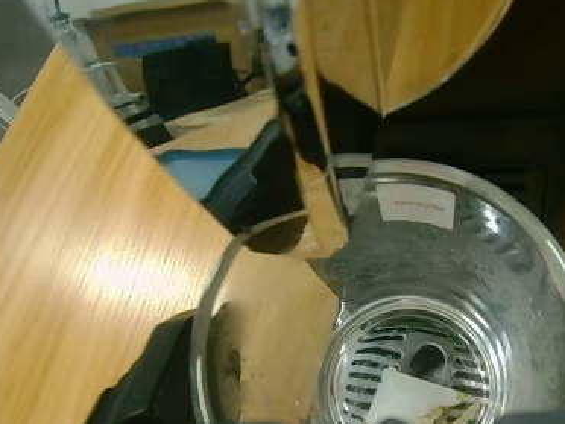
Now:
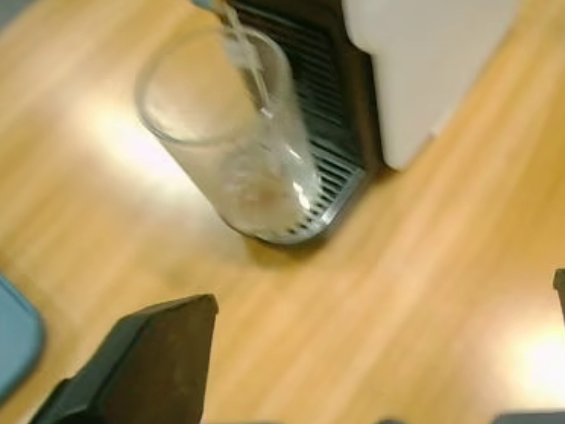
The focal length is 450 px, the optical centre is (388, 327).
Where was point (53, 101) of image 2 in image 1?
[25, 358]
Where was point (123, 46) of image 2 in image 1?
[88, 245]
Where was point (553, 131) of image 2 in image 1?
out of view
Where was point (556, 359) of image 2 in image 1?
out of view
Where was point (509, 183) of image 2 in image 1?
out of view
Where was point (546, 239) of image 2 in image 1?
out of view
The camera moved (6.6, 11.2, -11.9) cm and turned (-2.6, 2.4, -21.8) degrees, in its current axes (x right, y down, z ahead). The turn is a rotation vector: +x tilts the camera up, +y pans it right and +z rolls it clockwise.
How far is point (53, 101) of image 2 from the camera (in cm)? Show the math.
Same point in image 1: (25, 358)
Lens distortion: small
Corrected for the turn = (25, 358) rotated by (2.6, -2.4, 21.8) degrees = (10, 193)
Parallax in y = 193 - 101 = 92 px
Pixels from centre = 193 - 327 = -134 px
Depth = (focal length · move down - pixels from centre · move ahead) / parallax = (450 · 11.2 - (-134) · (-11.9)) / 92 = (5040 - 1594.6) / 92 = 3445.4 / 92 = 37.5 cm
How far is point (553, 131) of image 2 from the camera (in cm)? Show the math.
Same point in image 1: out of view, so can't triangulate
Estimated depth ≈ 31.8 cm
